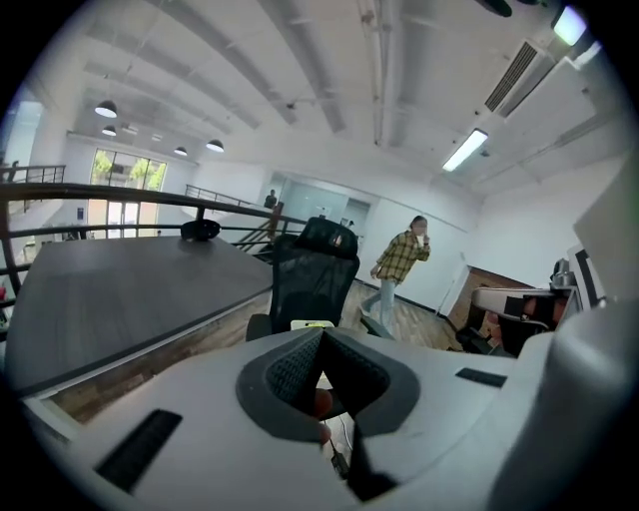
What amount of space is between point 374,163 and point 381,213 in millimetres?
1289

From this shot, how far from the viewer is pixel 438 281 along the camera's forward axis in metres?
3.120

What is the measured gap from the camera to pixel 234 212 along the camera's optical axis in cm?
132.6

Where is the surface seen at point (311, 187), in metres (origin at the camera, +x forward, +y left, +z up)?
(4.986, 0.375, 2.306)

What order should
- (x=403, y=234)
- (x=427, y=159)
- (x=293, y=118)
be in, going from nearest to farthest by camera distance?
(x=403, y=234) → (x=427, y=159) → (x=293, y=118)

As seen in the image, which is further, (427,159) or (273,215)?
(427,159)

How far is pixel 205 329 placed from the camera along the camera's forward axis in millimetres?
1025

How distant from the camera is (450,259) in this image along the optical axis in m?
3.016

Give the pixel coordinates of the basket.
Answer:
[313, 324]

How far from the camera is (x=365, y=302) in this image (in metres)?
2.280

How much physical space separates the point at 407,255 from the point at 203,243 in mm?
2077

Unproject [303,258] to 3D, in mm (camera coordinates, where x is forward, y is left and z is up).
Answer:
(780, 98, -29)

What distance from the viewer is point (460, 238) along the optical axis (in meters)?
2.908

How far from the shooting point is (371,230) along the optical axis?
353.7 centimetres

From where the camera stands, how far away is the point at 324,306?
85.8 cm

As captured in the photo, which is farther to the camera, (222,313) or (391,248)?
(391,248)

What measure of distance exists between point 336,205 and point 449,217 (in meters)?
3.266

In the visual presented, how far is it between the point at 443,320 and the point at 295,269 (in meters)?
3.990
